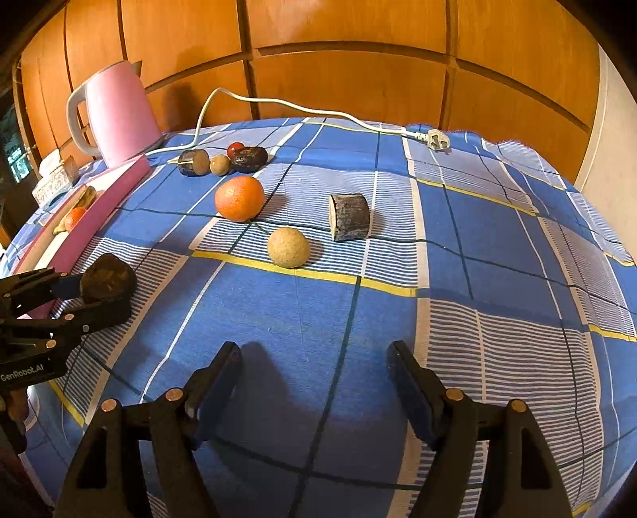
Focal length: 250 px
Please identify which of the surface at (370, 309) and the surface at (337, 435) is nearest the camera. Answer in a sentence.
The surface at (370, 309) and the surface at (337, 435) differ in depth, and the closer of them is the surface at (337, 435).
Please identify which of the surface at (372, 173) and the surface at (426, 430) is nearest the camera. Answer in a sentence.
The surface at (372, 173) and the surface at (426, 430) differ in depth, and the closer of them is the surface at (426, 430).
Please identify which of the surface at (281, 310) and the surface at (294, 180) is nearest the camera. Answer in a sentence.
The surface at (281, 310) and the surface at (294, 180) differ in depth, and the closer of them is the surface at (281, 310).
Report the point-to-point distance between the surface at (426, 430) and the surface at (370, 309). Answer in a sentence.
Measured in 3D, the distance from the surface at (426, 430) to the surface at (370, 309) is 3 inches.
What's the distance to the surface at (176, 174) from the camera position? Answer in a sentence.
The estimated depth of the surface at (176, 174) from the camera is 11 inches.
